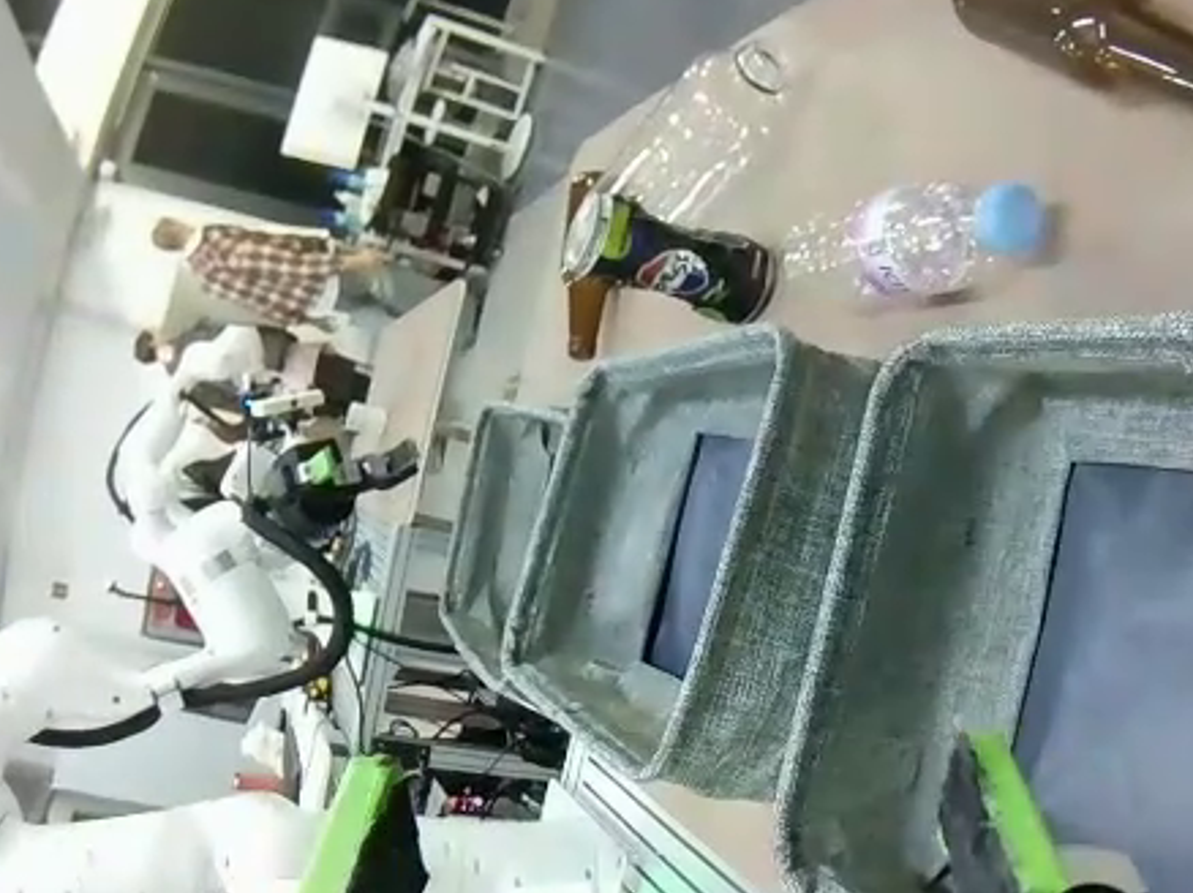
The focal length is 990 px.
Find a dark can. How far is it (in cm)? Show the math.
Position in the image: (717, 273)
Edge pixels: (570, 233), (774, 283)
Size in the image = √((774 - 570)² + (283 - 233)²) = 210 px
Actual size ≈ 14.0 cm
Distance from the camera = focal length · actual size / size in the image = 990 · 14.0 / 210 = 66.0 cm
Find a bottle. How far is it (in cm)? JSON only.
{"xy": [1088, 23], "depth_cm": 34.9}
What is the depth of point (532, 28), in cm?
493.5
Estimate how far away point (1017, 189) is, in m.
0.398
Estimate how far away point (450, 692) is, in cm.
261.3
